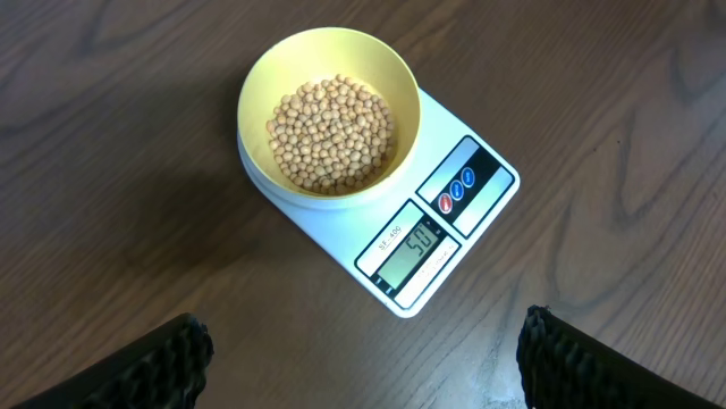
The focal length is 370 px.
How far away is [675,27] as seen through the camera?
1.182 ft

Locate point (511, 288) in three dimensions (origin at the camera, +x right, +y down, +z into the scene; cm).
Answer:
(11.7, 6.7, 29.8)

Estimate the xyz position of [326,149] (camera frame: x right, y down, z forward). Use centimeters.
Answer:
(-3.0, -4.0, 26.8)

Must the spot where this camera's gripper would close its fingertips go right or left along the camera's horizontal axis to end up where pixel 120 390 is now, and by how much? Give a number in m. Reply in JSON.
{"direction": "left", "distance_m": 0.041}

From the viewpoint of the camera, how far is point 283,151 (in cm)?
26.8

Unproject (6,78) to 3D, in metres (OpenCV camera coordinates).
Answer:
(-0.323, -0.113, 0.328)

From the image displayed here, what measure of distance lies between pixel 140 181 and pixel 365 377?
246mm

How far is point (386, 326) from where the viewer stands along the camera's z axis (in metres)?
0.288

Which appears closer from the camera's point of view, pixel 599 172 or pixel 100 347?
pixel 100 347

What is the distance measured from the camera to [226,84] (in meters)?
0.332

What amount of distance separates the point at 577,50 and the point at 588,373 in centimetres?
37.0

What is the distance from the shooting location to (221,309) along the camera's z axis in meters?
0.288

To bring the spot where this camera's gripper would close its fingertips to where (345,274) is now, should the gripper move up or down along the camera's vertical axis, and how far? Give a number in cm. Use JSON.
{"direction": "down", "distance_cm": 2.2}

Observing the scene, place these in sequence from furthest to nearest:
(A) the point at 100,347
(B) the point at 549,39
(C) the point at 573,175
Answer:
(B) the point at 549,39 > (C) the point at 573,175 > (A) the point at 100,347

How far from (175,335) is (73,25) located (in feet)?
1.317

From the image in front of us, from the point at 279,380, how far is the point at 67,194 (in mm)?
234

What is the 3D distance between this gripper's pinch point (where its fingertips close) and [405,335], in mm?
206

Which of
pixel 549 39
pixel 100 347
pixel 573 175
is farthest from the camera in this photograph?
pixel 549 39

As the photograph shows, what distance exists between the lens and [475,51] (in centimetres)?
34.8

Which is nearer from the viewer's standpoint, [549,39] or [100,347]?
[100,347]

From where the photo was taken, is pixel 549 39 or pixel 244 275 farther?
pixel 549 39

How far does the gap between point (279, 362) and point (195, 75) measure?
260 mm

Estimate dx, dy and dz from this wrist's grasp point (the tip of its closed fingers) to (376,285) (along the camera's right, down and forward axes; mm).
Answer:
(8, 27, 182)

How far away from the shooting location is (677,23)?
1.185 feet

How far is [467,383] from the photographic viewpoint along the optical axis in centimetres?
28.0

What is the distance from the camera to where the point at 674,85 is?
345 mm

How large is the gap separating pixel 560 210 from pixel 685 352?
14.5 cm
